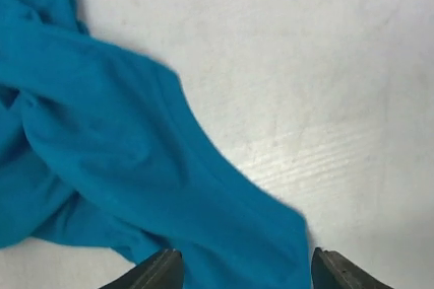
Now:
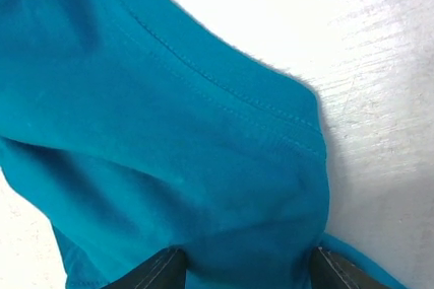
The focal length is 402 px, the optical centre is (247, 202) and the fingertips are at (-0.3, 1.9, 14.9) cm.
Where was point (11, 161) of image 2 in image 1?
[141, 244]
